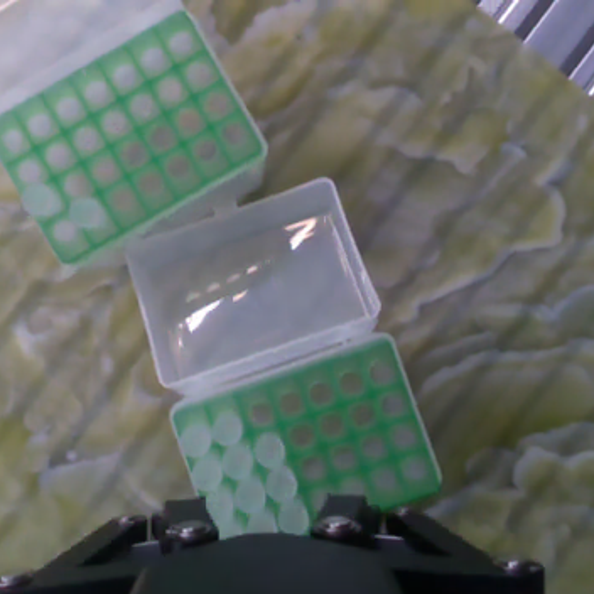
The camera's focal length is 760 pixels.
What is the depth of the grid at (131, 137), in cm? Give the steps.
Physical span ≈ 12.0 cm
Edges: (22, 201), (227, 82)
Apparent span = √((227 - 22)² + (201 - 82)²) = 237 px
Depth = focal length × physical span / apparent span = 760 × 12.0 / 237 = 38.5 cm
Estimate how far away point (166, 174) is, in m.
0.394
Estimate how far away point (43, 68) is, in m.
0.520
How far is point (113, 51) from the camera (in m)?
0.391
